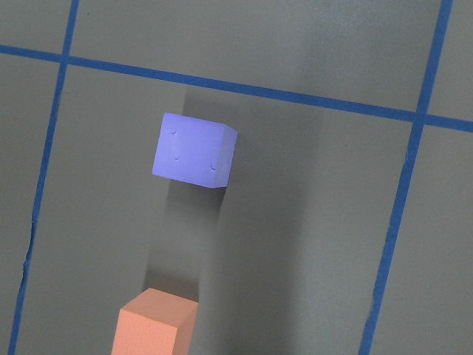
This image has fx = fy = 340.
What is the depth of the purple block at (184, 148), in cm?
34.4
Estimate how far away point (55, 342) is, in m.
0.419
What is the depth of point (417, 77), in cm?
33.3
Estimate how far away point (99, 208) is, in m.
0.405
